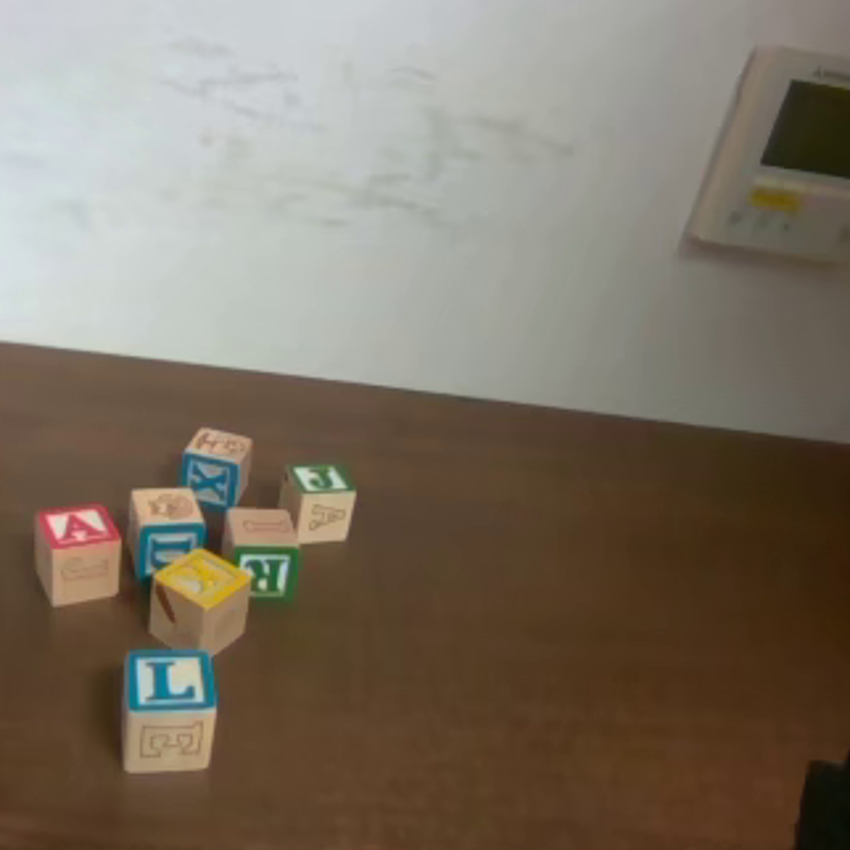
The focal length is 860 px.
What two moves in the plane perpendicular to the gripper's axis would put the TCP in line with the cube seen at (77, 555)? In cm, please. Left: 10.2 cm and down: 11.3 cm
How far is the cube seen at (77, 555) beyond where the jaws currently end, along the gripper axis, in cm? 24.6 cm
